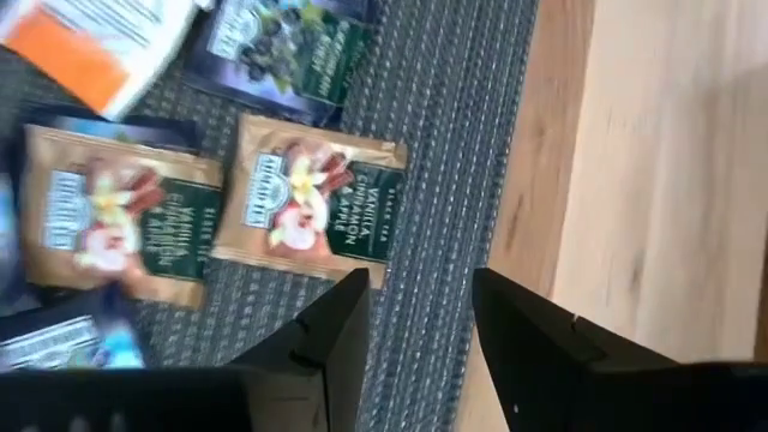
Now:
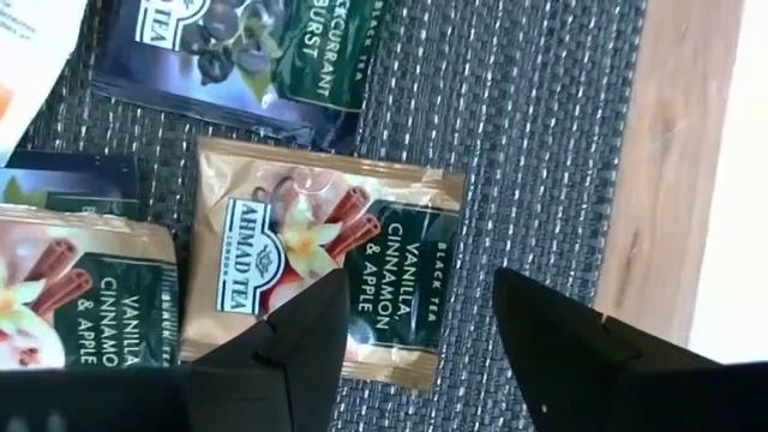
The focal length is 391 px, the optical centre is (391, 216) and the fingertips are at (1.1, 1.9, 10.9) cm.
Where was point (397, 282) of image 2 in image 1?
[362, 213]
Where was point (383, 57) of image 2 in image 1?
[361, 74]
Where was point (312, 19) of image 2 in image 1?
[319, 49]
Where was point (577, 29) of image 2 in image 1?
[484, 68]
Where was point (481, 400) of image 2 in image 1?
[413, 304]
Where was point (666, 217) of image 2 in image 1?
[540, 189]
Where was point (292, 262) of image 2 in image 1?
[295, 195]
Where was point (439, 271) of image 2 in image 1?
[389, 208]
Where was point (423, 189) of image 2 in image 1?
[381, 155]
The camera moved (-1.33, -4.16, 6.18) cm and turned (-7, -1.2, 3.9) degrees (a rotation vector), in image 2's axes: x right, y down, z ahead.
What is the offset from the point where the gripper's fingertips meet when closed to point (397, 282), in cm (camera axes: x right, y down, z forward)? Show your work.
Same point in image 1: (362, 213)
Lens distortion: small
Without the rotation = (362, 213) rotated by (7, 1.2, -3.9) degrees = (368, 167)
Parallax in y = 167 - 282 = -115 px
Pixels from centre = 167 - 216 = -49 px
Depth = (focal length * move down - pixels from centre * move ahead) / parallax = (391 * (-4.16) - (-49) * 6.18) / (-115) = (-1626.56 - (-302.82)) / (-115) = -1323.74 / (-115) = 11.5 cm
Right of the camera = (x - centre x) * depth / focal length = (397 - 391) * 11.5 / 391 = 0.2 cm
Down from the camera = (y - centre y) * depth / focal length = (282 - 216) * 11.5 / 391 = 1.9 cm
From the fingertips = (right, down, depth) - fingertips = (0.2, 1.9, 11.5) - (1.1, 1.9, 10.9) = (-0.9, 0.0, 0.6) cm
If I closed now, would that point be between the fingertips? maybe
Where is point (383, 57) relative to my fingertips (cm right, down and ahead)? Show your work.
Same point in image 1: (361, 74)
Lens distortion: small
Without the rotation = (361, 74) rotated by (7, 1.2, -3.9) degrees = (356, 20)
Parallax in y = 20 - 57 = -37 px
Pixels from centre = 20 - 216 = -196 px
Depth = (focal length * move down - pixels from centre * move ahead) / parallax = (391 * (-4.16) - (-196) * 6.18) / (-37) = (-1626.56 - (-1211.28)) / (-37) = -415.28 / (-37) = 11.2 cm
Right of the camera = (x - centre x) * depth / focal length = (383 - 391) * 11.2 / 391 = -0.2 cm
Down from the camera = (y - centre y) * depth / focal length = (57 - 216) * 11.2 / 391 = -4.6 cm
From the fingertips = (right, down, depth) - fingertips = (-0.2, -4.6, 11.2) - (1.1, 1.9, 10.9) = (-1.3, -6.5, 0.3) cm
If I closed now, would that point be between the fingertips? no
